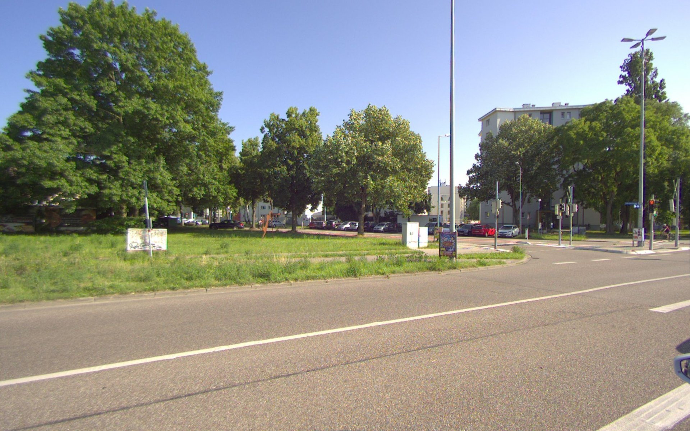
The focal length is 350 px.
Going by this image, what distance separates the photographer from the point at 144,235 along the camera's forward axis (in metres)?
15.0

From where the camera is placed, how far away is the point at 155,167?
29908mm

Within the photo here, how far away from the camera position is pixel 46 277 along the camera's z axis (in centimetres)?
795

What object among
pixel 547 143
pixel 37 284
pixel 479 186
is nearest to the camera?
pixel 37 284

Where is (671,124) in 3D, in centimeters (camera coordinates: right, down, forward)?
(4348, -1208, 4754)

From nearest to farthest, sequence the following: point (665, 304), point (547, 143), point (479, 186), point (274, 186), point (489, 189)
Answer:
point (665, 304) < point (274, 186) < point (547, 143) < point (479, 186) < point (489, 189)

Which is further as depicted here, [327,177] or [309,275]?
[327,177]

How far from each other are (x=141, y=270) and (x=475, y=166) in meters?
56.2

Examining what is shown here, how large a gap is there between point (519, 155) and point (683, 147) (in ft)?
58.7

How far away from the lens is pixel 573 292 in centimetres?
779

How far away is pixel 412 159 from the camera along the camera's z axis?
3313 cm

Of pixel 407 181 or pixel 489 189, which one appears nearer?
pixel 407 181

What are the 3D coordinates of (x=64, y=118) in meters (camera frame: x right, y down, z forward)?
(-23.28, -7.88, 29.04)

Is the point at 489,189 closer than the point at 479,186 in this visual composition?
No

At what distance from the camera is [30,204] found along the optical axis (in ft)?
117

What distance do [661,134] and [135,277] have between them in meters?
57.7

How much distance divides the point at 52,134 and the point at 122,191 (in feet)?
23.8

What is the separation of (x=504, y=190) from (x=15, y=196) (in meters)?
71.8

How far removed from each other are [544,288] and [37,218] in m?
46.5

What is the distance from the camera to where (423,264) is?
1164 centimetres

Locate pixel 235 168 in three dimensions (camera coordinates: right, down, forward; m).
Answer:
(-14.23, -6.02, 44.78)

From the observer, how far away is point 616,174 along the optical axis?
45.7 m

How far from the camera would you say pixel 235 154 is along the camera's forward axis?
53638 mm
